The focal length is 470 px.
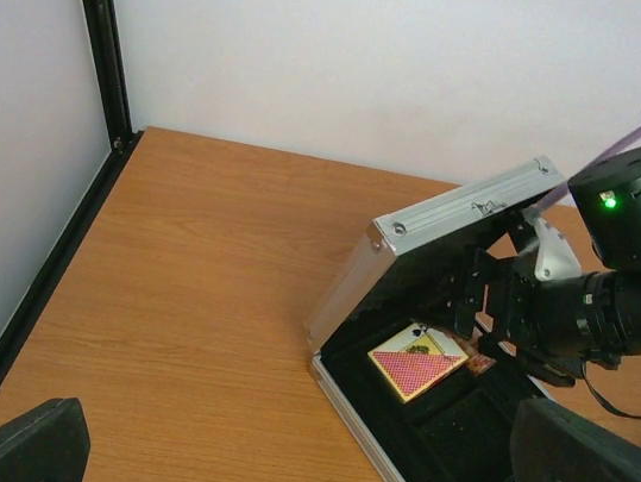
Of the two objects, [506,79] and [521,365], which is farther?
[506,79]

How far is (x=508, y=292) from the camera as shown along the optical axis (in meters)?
0.335

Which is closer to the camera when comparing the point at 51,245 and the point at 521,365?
the point at 521,365

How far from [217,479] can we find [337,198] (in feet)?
1.393

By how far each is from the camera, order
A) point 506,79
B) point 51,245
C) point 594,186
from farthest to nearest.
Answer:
point 506,79
point 51,245
point 594,186

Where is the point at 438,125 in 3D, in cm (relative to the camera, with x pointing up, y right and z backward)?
(17.2, 17.6, -71.2)

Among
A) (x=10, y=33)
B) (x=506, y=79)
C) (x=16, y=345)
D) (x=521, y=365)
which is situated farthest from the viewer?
(x=506, y=79)

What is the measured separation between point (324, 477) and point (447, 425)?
0.450 feet

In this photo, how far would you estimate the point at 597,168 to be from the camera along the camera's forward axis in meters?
0.299

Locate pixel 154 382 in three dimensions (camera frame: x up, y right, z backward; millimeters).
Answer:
(-144, -169, -458)

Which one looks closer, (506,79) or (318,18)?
(318,18)

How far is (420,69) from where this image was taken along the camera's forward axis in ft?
2.138

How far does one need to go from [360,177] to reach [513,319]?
0.456m

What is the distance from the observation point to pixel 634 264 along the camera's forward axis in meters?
0.284

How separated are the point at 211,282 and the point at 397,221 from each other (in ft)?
0.984

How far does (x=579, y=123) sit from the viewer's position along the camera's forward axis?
696 mm

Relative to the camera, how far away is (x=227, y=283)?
558 mm

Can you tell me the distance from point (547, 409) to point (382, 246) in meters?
0.241

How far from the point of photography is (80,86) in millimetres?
613

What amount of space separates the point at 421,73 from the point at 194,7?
316 mm

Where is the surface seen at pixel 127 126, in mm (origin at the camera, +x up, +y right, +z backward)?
(183, -309, -734)

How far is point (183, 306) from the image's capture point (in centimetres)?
52.5

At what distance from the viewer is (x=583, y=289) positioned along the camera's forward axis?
31.8 cm
